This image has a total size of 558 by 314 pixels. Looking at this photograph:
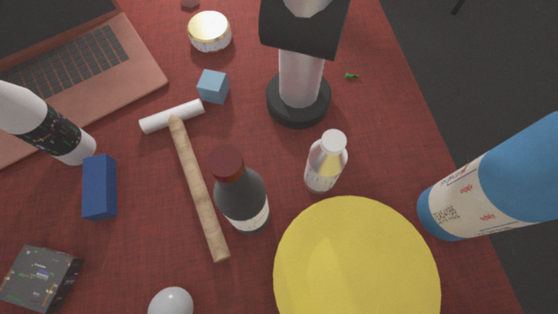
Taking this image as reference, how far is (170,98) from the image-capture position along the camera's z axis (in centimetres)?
54.3

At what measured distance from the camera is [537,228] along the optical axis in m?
1.121

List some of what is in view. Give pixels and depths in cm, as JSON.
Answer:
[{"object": "block", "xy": [99, 188], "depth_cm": 44.1}, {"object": "hammer", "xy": [191, 171], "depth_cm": 45.8}, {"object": "bottle", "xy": [238, 190], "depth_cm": 27.7}]

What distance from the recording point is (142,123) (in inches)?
19.36

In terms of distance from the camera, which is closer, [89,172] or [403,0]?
[89,172]

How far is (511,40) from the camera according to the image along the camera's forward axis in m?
1.503

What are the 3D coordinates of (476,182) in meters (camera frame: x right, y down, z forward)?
(0.220, 0.028, 0.317)

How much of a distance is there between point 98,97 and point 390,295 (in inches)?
23.38

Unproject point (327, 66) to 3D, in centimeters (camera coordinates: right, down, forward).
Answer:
(9.7, -18.1, 57.1)

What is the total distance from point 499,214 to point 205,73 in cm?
47.3

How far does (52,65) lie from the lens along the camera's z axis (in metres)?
0.560

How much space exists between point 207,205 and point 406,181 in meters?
0.326

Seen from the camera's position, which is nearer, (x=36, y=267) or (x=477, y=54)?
(x=36, y=267)

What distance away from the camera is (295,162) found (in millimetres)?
491

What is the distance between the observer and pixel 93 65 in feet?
1.835

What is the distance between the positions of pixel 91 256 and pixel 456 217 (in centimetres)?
52.0

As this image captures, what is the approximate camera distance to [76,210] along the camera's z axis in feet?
1.509

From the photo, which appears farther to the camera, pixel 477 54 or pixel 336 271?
pixel 477 54
